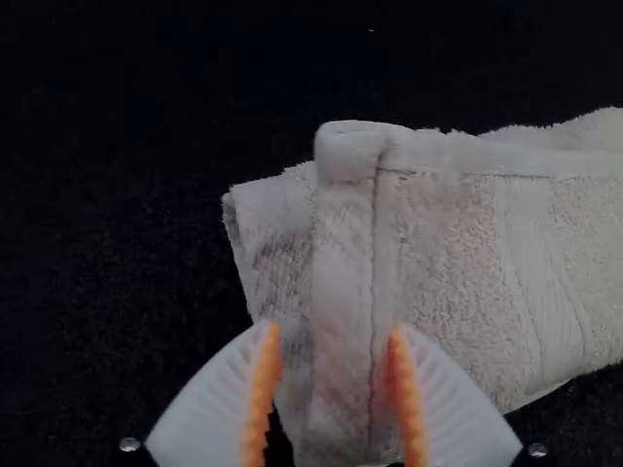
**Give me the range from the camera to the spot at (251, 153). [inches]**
7.2 inches.

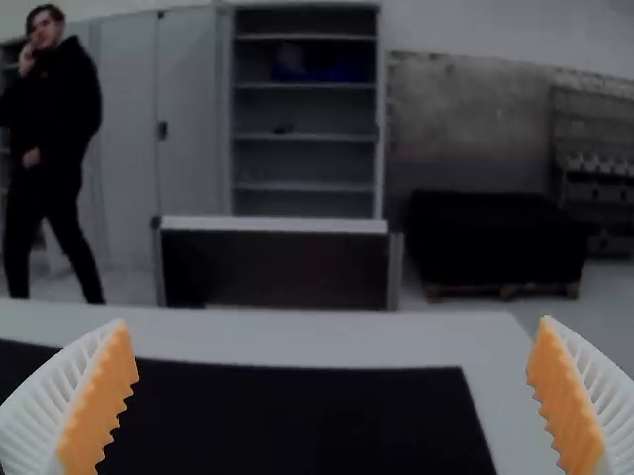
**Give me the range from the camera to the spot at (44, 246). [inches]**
155.0 inches.

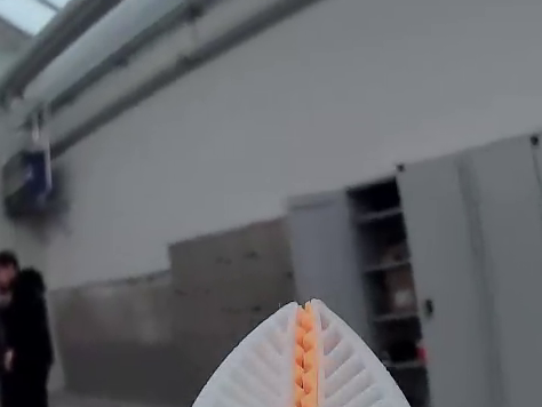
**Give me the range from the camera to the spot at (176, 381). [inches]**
233.2 inches.

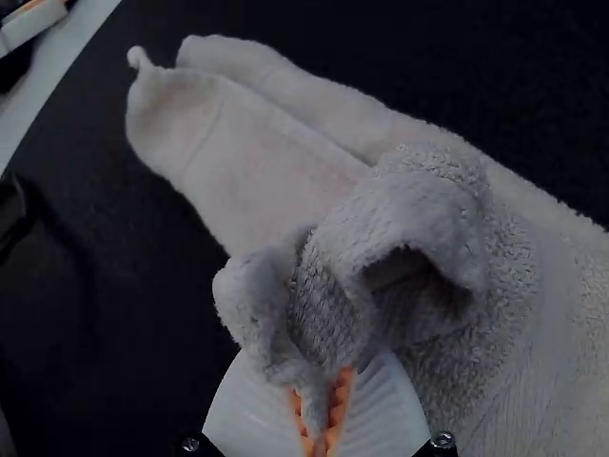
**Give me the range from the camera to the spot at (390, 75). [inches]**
9.6 inches.

